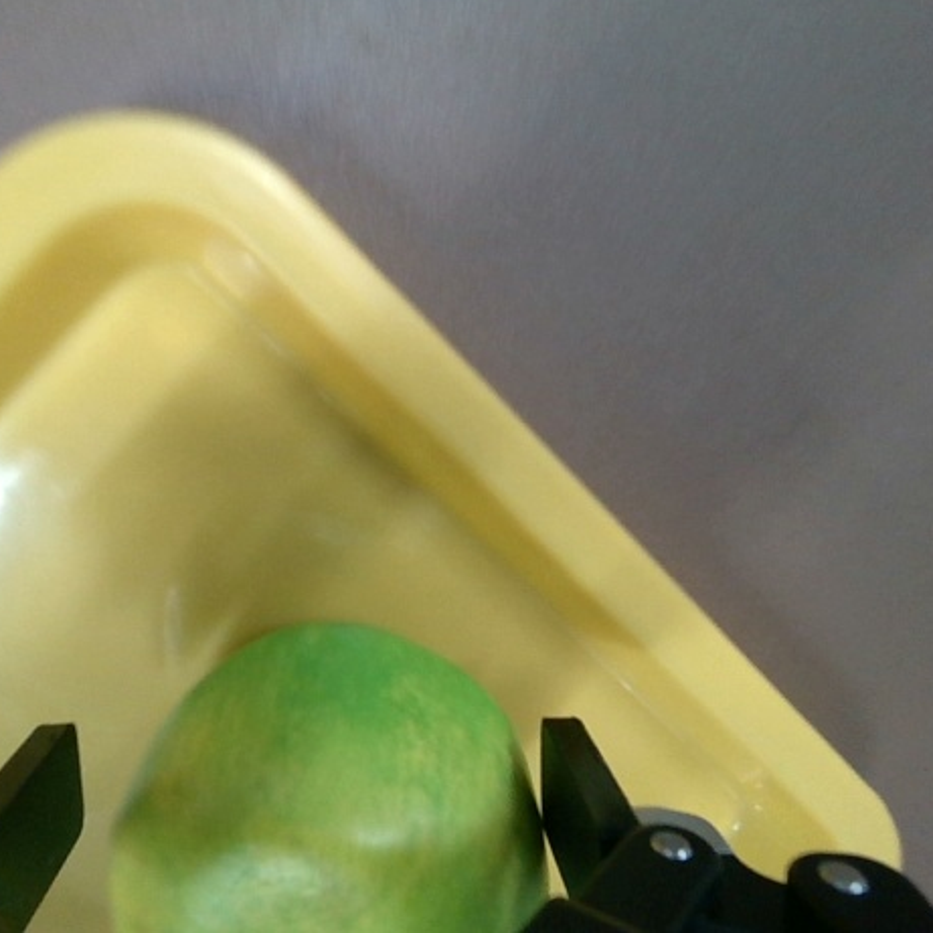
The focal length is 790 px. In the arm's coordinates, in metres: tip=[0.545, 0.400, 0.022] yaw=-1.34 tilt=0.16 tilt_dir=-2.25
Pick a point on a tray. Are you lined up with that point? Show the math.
Tray: at (136, 426)
Spot straight below the gripper: (311, 735)
Offset right in the picture ≈ -0.034 m
Offset up in the picture ≈ 0.062 m
Picture right, in the arm's axes = (cos(yaw), sin(yaw)) = (cos(-1.34), sin(-1.34)) = (0.229, -0.973)
Picture up, in the arm's axes = (-sin(yaw), cos(yaw)) = (0.973, 0.229)
Move = offset right × picture right + offset up × picture up = -0.034 × (0.229, -0.973) + 0.062 × (0.973, 0.229) = (0.053, 0.047) m
Goal = tip + move = (0.545, 0.400) + (0.053, 0.047) = (0.598, 0.447) m
Length of the move = √(0.053² + 0.047²) = 0.071 m
Lined up (within 0.02 m)? 0.071 ≥ 0.02, so no
